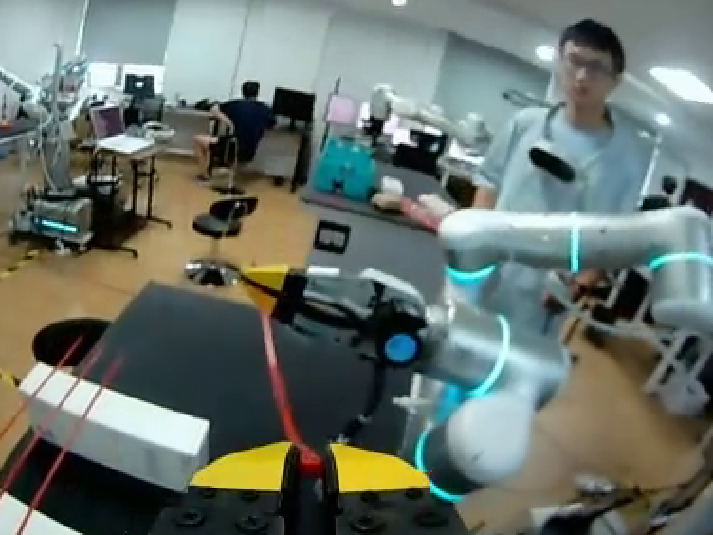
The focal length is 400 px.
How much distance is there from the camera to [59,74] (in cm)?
211.8

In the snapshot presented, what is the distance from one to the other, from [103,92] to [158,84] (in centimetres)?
95.6

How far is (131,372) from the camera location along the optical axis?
2.058 ft

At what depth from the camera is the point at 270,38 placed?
171.41 inches

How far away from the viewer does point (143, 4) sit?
411.4cm

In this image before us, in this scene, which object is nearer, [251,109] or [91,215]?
[91,215]

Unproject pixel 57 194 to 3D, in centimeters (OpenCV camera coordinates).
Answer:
(-205.5, -52.5, 219.6)

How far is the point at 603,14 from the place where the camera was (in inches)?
94.38

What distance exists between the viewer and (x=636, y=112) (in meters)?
4.32

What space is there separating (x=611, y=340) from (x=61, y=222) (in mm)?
4662

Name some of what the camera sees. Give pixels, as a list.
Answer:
- red tape strand (275, 376)

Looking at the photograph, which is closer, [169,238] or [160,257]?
[160,257]

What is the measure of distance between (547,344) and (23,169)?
14.392 feet

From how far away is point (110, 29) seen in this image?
4.23 metres

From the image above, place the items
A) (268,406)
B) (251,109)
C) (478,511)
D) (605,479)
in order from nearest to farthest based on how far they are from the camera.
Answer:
(268,406) → (478,511) → (605,479) → (251,109)

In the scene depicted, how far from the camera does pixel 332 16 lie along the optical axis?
13.925 feet

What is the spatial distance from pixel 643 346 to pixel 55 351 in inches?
180.59

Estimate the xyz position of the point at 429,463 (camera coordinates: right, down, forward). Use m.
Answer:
(0.086, 0.219, 0.410)
